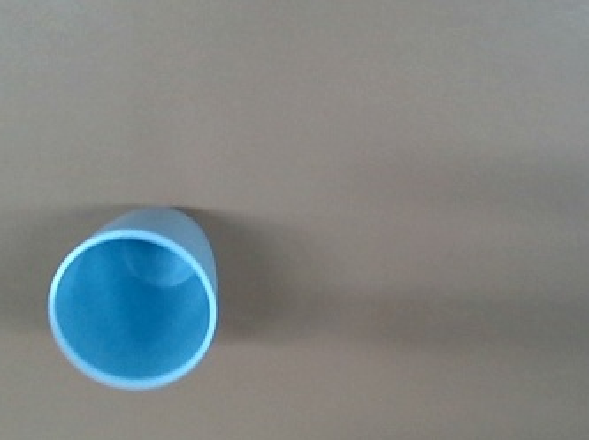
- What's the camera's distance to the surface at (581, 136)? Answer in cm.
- 41.0 cm or so.
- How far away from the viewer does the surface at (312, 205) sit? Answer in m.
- Maybe 0.417 m.
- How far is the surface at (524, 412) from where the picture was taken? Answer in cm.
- Its depth is about 45.6 cm.
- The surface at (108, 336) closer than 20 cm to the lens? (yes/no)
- No
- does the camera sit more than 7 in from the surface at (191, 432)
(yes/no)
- Yes
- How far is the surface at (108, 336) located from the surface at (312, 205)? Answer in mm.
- Close to 141 mm.
